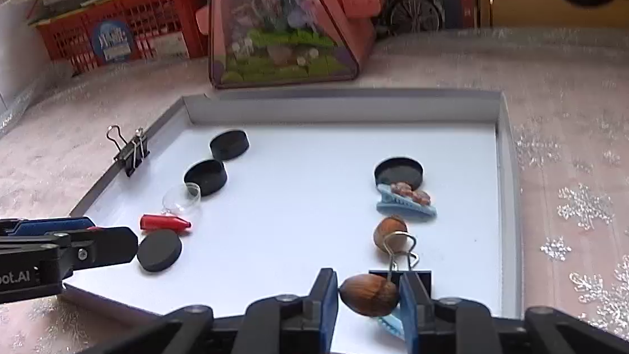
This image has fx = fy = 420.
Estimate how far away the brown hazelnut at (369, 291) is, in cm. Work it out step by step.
True span ≈ 1.6 cm
Edge pixels: (363, 315), (374, 274)
Span in the image = √((374 - 363)² + (315 - 274)²) = 42 px
Depth = focal length · true span / span in the image = 420 · 1.6 / 42 = 16.0 cm
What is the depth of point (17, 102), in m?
0.533
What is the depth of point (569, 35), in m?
0.433
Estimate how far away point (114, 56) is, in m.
0.592
